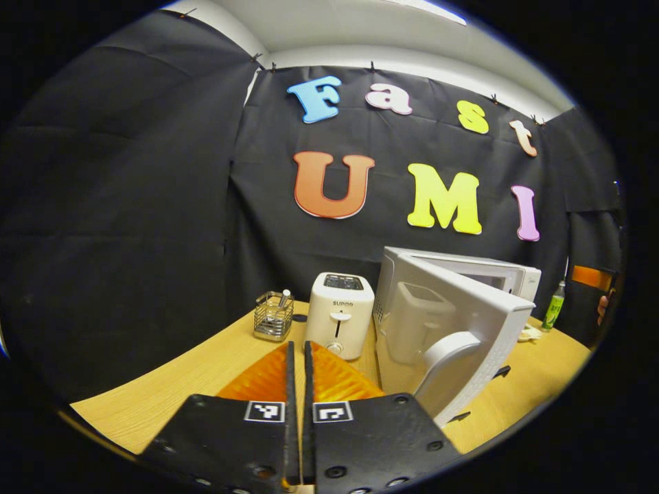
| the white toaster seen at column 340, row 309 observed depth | 0.360 m |
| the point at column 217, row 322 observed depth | 0.737 m |
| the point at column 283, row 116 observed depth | 0.792 m |
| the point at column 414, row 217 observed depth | 0.790 m |
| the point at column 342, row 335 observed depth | 0.361 m |
